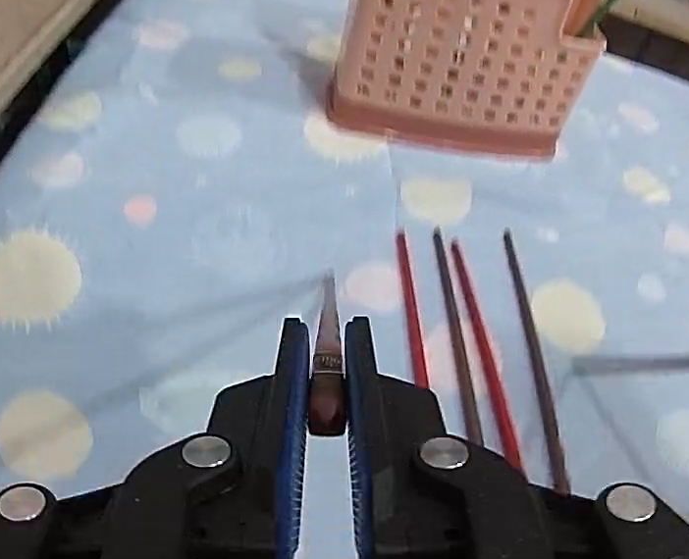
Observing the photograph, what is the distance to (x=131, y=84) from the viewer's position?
407mm

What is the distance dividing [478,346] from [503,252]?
7.8 cm

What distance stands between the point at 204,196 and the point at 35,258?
11.0cm

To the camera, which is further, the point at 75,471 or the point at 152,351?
the point at 152,351

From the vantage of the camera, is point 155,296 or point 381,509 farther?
point 155,296

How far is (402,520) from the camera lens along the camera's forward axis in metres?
0.071

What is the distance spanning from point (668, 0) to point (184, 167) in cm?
76.5

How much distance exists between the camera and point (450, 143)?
1.427 ft

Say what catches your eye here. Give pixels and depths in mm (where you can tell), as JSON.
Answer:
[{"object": "dark brown chopstick", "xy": [328, 365]}, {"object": "pink perforated plastic utensil caddy", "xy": [461, 51], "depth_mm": 374}, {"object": "pale blue cloth", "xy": [167, 228], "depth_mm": 339}]

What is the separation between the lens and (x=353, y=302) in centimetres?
33.7

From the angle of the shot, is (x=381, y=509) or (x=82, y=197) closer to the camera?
(x=381, y=509)

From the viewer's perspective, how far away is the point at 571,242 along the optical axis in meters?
0.399

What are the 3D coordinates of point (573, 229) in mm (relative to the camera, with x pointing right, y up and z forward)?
(163, 31, 407)

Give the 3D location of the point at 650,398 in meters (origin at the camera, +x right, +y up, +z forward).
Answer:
(0.185, -0.079, 0.332)

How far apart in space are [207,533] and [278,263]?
0.905 feet

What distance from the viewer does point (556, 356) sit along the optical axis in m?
0.339

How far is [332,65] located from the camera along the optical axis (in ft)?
1.555

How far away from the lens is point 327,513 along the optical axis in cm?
26.3
